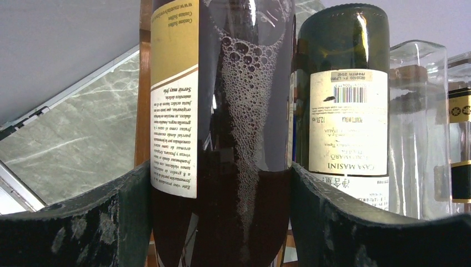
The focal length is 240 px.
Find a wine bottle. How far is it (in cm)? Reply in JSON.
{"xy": [342, 149], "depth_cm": 17.5}
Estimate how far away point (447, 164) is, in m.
0.23
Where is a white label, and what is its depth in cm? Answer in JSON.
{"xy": [174, 93], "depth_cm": 10.2}
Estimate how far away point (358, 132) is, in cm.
17.4
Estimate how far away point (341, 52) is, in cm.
18.0
